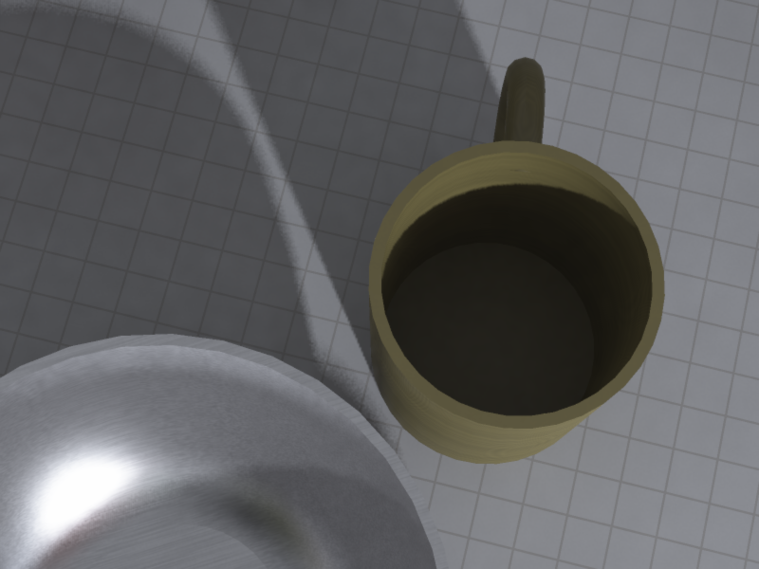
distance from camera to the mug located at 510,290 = 39.6 centimeters
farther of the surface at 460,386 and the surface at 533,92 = the surface at 460,386
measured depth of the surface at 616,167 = 40.9 centimeters
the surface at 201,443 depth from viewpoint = 37.3 centimeters
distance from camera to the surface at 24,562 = 37.0 centimeters
